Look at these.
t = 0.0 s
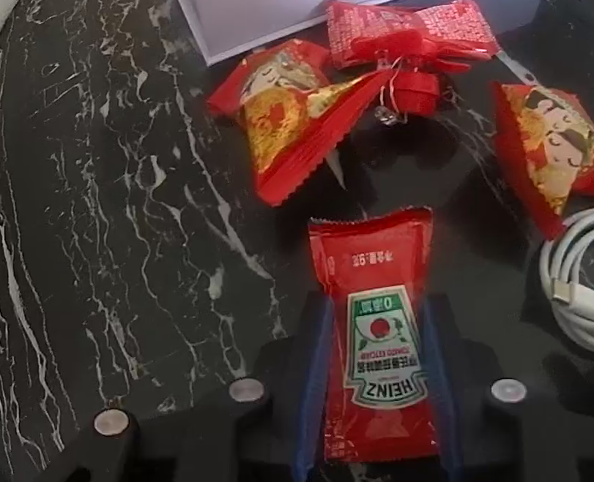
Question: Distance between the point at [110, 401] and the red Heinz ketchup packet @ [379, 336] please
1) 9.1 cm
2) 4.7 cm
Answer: 1

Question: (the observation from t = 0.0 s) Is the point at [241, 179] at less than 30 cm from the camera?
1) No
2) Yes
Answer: 2

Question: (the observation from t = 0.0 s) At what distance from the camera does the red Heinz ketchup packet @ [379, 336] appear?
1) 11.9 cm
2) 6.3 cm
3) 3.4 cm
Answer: 1

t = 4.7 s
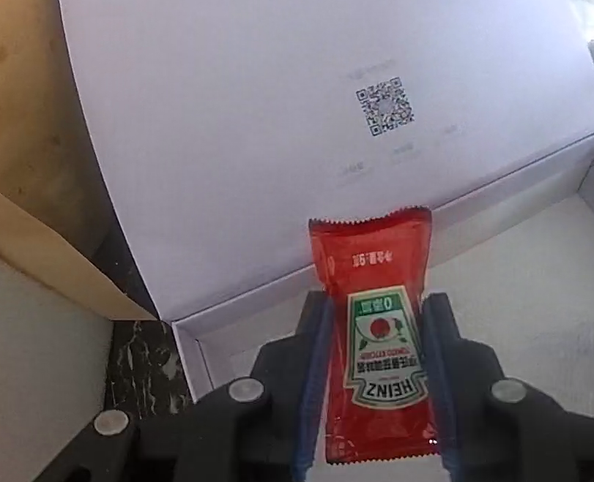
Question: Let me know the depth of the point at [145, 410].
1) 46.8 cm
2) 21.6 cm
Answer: 2

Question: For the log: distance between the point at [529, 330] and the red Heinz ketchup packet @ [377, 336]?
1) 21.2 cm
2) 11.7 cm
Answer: 2

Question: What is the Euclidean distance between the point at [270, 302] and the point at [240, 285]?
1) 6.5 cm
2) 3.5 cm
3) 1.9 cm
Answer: 3

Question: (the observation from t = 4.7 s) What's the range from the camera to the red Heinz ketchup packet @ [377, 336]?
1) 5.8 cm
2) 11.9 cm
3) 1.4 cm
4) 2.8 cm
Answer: 2

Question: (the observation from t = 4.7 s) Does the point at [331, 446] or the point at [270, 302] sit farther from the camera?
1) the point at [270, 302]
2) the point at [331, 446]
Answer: 1

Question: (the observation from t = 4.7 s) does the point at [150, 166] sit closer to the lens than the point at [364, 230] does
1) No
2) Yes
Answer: 1

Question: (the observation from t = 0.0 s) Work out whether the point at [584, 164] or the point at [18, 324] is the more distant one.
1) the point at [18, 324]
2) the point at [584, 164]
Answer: 1

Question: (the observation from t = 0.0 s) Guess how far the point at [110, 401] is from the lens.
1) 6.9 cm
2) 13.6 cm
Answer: 2

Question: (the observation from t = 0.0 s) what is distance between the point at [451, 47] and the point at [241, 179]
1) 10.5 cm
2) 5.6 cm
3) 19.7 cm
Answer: 1

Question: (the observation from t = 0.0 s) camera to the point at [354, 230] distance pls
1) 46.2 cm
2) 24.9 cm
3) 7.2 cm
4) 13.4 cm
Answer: 4

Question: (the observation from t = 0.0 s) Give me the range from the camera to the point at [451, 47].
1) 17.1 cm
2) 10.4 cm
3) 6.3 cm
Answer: 1

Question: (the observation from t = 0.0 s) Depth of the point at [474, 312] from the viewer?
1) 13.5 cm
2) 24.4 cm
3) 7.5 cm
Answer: 1

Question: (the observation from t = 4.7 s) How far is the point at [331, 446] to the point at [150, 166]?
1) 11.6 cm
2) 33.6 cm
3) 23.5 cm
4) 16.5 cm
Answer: 1

